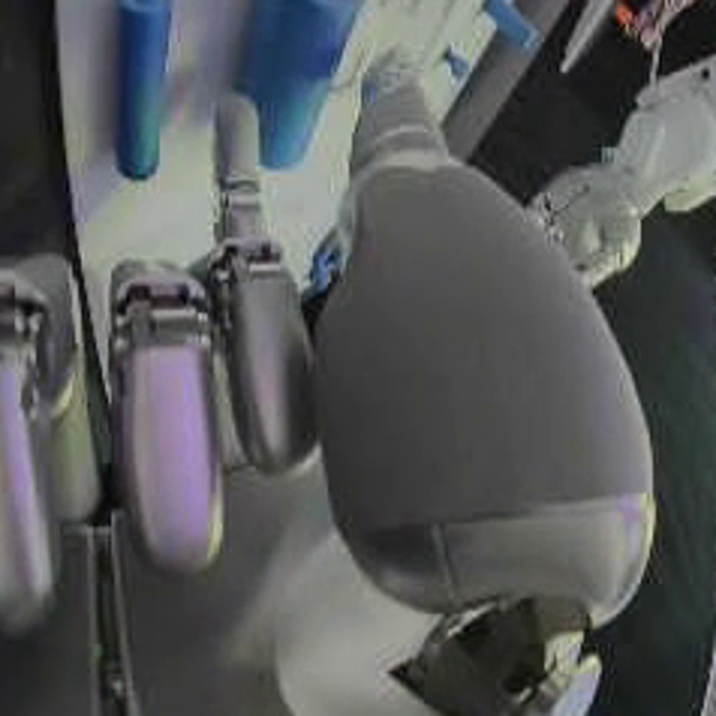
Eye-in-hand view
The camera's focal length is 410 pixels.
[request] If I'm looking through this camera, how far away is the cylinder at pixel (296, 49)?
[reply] around 108mm
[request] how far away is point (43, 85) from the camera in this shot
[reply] around 78mm
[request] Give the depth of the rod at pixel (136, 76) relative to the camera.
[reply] around 81mm
